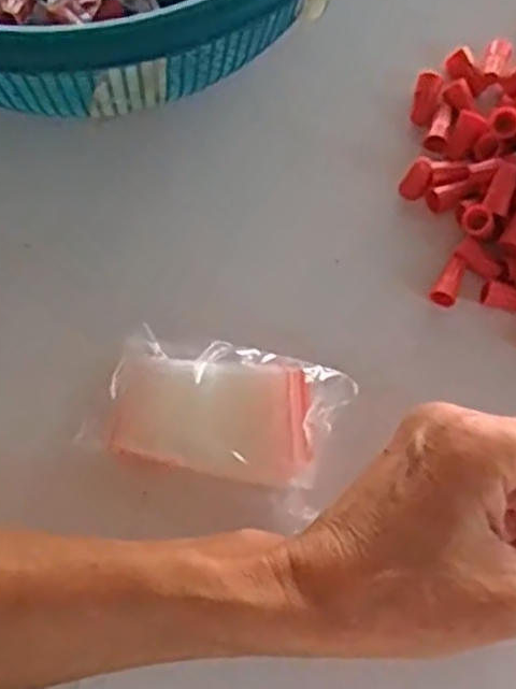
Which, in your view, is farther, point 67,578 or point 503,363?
point 503,363

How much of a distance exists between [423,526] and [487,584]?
27 mm

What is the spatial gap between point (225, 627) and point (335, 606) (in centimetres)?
3.8

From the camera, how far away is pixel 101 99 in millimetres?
347

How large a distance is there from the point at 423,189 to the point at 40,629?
0.825 ft

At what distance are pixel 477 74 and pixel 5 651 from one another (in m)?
0.327

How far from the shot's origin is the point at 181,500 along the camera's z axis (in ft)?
1.131

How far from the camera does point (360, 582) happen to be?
27.0 centimetres

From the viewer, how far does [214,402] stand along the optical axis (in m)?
0.346

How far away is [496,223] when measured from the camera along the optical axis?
37.9cm

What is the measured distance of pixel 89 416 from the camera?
1.145 ft

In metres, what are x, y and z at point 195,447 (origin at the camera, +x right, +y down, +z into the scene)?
(-0.026, 0.043, 0.345)

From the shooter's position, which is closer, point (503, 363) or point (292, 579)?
point (292, 579)

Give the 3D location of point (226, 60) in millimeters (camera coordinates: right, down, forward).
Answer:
(-14, -120, 364)

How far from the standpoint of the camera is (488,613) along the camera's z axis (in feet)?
0.874

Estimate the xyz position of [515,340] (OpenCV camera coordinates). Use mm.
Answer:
(113, -1, 373)

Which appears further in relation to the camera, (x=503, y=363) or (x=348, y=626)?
(x=503, y=363)

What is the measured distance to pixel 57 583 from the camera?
0.274 meters

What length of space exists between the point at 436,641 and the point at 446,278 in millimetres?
168

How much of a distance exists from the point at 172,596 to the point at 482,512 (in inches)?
4.14

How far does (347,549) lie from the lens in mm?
278
